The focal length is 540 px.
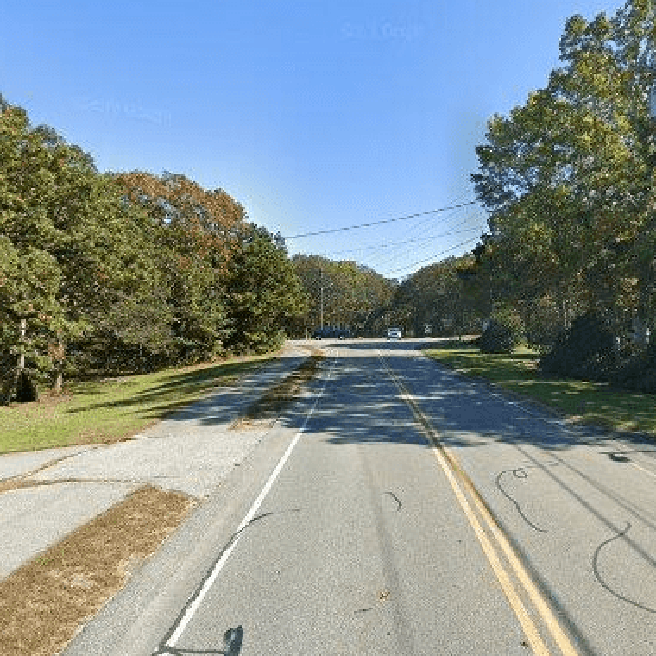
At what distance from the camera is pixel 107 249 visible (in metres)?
26.2

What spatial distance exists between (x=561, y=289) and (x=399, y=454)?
2553 centimetres

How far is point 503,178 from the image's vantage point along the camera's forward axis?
3190cm

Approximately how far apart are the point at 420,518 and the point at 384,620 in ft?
8.41

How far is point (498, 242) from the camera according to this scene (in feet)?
108

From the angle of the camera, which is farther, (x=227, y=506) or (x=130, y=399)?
(x=130, y=399)

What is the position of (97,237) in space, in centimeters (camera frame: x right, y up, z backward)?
(-989, 395, -2496)

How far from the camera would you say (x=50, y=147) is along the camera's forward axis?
78.9ft

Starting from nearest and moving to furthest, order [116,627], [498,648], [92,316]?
[498,648] < [116,627] < [92,316]

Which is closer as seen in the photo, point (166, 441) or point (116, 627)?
point (116, 627)

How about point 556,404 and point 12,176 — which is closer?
point 556,404

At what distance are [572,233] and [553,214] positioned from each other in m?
2.39

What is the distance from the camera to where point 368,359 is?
1373 inches

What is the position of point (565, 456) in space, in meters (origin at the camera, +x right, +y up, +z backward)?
(4.79, -2.59, -10.22)

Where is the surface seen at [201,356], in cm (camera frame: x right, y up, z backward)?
(-874, -206, -3949)

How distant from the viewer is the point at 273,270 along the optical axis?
4364cm

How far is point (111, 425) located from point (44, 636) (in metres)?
12.4

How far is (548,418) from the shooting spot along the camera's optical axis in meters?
14.6

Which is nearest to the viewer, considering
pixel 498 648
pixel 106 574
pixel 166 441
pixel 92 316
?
pixel 498 648

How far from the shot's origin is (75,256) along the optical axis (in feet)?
80.8

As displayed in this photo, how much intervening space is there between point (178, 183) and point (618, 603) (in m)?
42.0

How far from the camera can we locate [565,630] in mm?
4274

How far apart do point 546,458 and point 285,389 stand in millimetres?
13075
